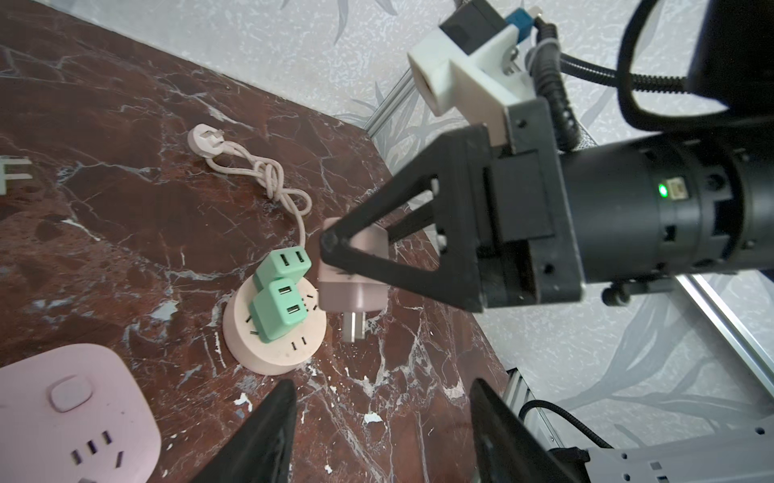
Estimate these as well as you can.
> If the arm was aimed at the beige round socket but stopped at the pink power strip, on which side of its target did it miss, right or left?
left
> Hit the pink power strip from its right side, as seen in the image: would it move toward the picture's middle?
no
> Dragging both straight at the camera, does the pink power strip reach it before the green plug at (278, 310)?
yes
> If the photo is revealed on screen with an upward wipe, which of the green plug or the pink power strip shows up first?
the pink power strip
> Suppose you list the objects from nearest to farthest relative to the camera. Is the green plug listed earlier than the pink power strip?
no
